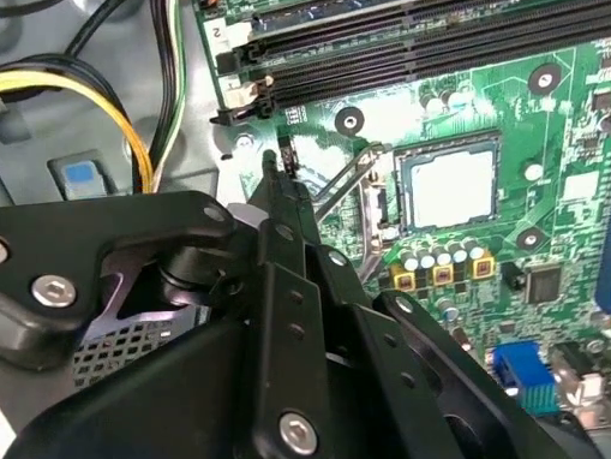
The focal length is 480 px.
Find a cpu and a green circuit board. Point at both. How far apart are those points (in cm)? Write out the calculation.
Cpu: pixel (448, 184), depth ≈ 19.9 cm
Green circuit board: pixel (571, 102), depth ≈ 18.6 cm
Difference across the image ≈ 5.4 cm
Depth difference = 19.9 - 18.6 = 1.3 cm
Straight-line distance = √(difference across the image² + depth difference²) = √(5.4² + 1.3²) = 5.6 cm
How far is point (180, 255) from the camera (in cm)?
10.8
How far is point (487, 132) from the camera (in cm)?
19.2
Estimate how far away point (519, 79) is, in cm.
18.2
